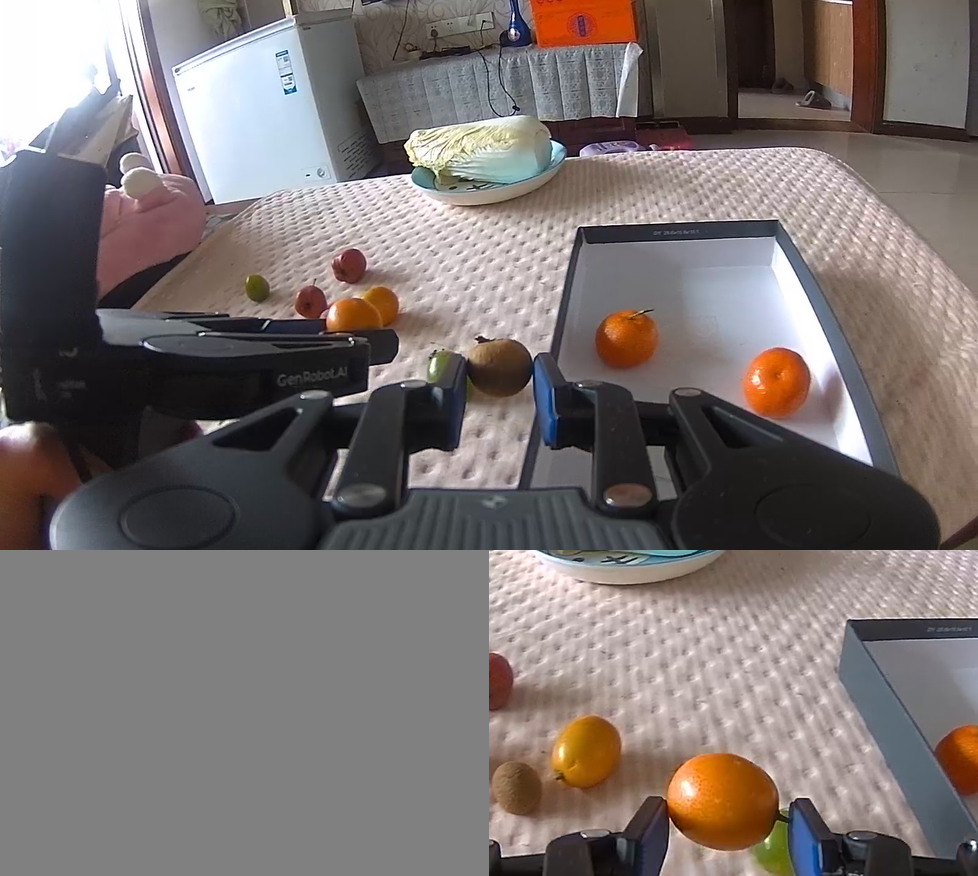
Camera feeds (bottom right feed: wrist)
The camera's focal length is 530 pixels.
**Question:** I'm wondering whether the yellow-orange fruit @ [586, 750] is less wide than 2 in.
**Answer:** yes

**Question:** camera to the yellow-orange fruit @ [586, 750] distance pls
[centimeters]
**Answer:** 25 cm

